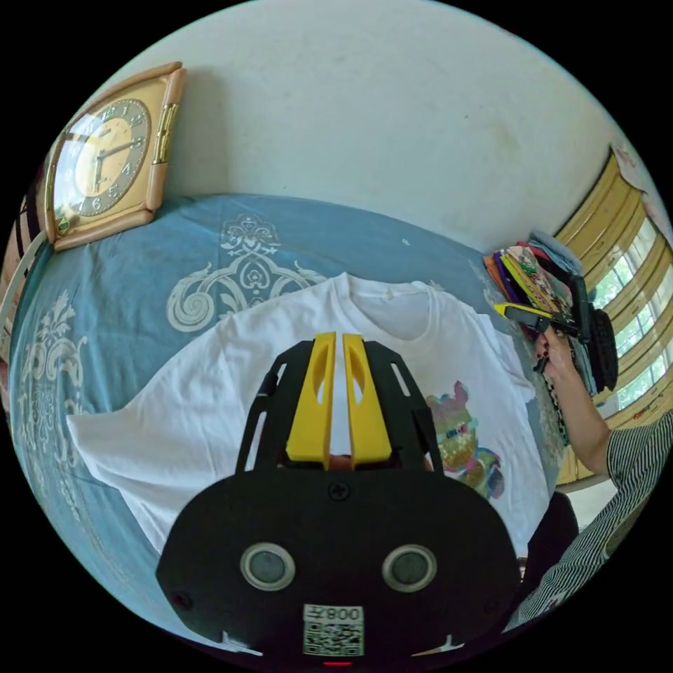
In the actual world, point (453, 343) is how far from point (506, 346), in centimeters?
Best guess: 36.2 cm.

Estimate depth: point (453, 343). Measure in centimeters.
I'd estimate 47.7 cm.

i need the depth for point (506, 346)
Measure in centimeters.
Around 60.2 cm.

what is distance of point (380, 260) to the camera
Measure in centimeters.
54.4 cm, roughly.

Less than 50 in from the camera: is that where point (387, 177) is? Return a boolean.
True

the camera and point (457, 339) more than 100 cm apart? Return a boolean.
False

